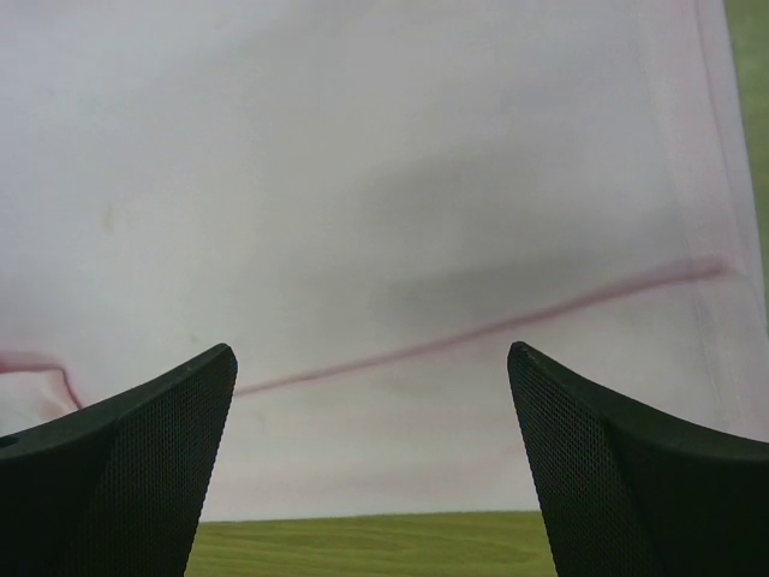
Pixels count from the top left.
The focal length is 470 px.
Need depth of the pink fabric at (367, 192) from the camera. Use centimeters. 21.0
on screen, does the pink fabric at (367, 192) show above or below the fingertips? above
